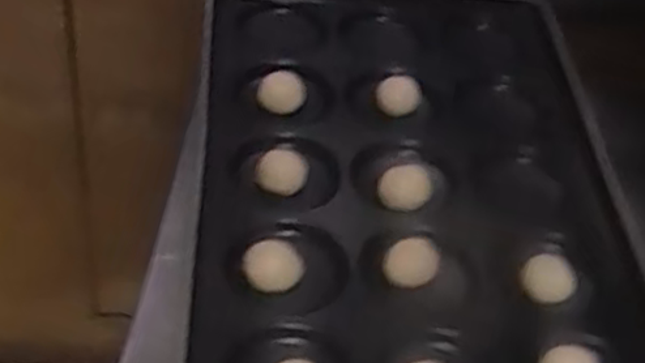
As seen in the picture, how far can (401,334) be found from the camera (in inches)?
27.49

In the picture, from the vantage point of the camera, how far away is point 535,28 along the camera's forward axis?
1.014 metres

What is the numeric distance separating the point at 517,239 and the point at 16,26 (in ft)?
2.057

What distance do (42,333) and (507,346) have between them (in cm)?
66.0

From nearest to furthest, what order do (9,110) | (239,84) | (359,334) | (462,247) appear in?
1. (359,334)
2. (462,247)
3. (239,84)
4. (9,110)

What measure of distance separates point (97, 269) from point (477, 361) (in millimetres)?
583

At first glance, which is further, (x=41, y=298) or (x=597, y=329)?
(x=41, y=298)

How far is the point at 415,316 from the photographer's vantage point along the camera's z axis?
714 millimetres

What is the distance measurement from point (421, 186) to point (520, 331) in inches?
6.90

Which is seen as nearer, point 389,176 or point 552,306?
point 552,306

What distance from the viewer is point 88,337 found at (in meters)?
1.107

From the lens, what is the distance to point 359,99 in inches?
35.86

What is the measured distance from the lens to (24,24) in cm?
101.2

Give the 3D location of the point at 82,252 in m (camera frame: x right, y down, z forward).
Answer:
(-0.304, 0.090, 1.092)

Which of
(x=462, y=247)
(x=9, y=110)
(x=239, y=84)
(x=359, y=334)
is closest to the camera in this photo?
(x=359, y=334)

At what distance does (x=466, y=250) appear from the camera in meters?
0.763

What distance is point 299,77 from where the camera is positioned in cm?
91.7

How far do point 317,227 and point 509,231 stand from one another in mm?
179

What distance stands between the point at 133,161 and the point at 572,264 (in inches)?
21.90

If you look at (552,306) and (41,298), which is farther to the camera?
(41,298)

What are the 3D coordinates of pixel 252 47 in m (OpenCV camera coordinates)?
(-0.075, -0.143, 0.931)

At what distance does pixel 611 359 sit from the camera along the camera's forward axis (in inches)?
27.32

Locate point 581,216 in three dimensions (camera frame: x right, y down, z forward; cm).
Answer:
(25.3, 3.4, 82.9)
